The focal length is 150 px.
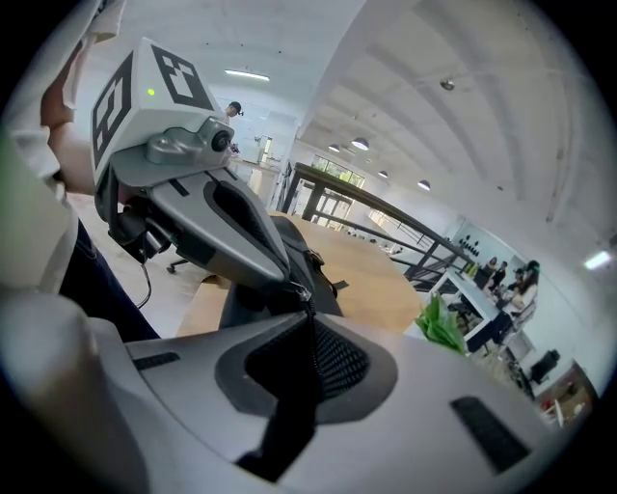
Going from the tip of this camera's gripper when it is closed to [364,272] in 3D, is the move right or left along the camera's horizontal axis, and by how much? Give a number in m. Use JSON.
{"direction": "right", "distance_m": 0.222}

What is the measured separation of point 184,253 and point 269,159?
17.832ft

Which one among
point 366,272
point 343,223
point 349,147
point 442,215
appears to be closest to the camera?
point 366,272

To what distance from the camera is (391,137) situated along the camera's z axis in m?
3.93

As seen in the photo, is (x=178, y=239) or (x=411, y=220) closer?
(x=178, y=239)

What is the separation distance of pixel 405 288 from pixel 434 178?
6.34 m

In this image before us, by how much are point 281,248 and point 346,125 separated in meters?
6.07

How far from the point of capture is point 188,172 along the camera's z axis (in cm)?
7.5

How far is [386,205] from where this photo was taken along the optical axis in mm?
974

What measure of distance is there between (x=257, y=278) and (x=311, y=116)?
12.731ft

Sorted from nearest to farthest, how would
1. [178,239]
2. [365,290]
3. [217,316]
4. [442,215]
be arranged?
[178,239], [217,316], [365,290], [442,215]

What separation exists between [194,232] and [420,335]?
0.38 m

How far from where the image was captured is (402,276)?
0.65 meters

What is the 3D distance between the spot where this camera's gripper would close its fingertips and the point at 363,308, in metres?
0.34

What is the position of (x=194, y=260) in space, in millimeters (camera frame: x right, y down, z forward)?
(-73, 11, 77)

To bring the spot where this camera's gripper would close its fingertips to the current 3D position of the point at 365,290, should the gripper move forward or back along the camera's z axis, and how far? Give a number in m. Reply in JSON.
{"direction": "forward", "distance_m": 0.339}

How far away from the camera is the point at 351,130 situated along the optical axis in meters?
4.46

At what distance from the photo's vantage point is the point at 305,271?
0.17m

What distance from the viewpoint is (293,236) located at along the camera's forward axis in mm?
241

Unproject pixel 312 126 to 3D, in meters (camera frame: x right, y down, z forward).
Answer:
(0.107, -4.405, 4.670)

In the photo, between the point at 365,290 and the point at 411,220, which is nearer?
the point at 365,290

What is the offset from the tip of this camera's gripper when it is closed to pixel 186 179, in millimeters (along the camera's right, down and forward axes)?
(-73, -94, -33)

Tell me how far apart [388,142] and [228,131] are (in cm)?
615.6

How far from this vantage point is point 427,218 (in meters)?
4.64

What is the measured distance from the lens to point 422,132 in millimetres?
3044

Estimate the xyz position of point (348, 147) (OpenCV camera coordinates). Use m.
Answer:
(1.546, -3.853, 5.143)

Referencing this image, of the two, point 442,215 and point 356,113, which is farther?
point 442,215
